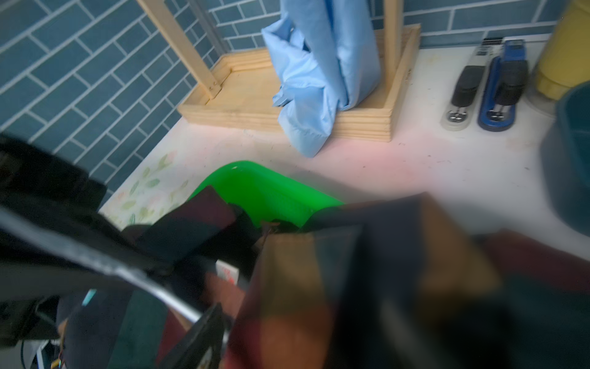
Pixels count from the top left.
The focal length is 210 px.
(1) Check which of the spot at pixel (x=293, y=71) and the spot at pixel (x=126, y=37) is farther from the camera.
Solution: the spot at pixel (x=126, y=37)
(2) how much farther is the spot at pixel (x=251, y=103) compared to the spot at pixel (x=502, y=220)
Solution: 31.0 cm
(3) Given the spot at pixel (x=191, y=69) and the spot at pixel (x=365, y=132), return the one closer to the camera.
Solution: the spot at pixel (x=365, y=132)
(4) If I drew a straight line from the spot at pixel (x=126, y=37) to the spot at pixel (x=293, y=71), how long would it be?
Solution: 53.6 cm
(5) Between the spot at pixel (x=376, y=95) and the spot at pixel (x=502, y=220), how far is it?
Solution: 27.5 cm
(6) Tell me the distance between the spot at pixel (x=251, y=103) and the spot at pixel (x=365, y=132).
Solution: 33.5 cm
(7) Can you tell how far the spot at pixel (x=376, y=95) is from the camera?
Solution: 40.3 cm
